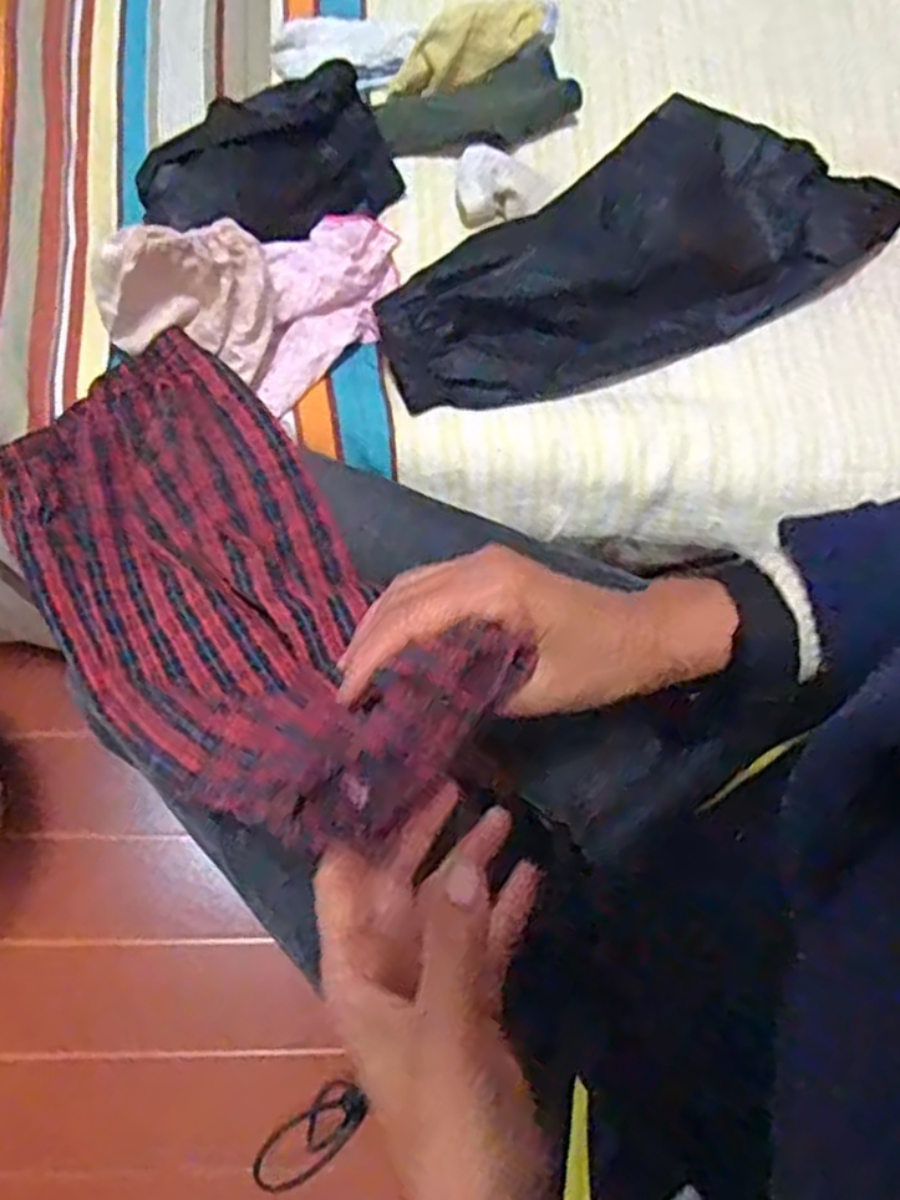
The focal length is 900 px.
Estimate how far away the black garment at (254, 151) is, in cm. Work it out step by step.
Edge pixels: (144, 213), (381, 132)
True span ≈ 16.1 cm
Apparent span = √((381 - 144)² + (213 - 132)²) = 250 px
Depth = focal length × true span / apparent span = 900 × 16.1 / 250 = 58.0 cm
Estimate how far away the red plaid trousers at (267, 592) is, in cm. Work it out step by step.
Edge pixels: (25, 434), (421, 803)
True span ≈ 26.2 cm
Apparent span = √((421 - 25)² + (803 - 434)²) = 541 px
Depth = focal length × true span / apparent span = 900 × 26.2 / 541 = 43.6 cm
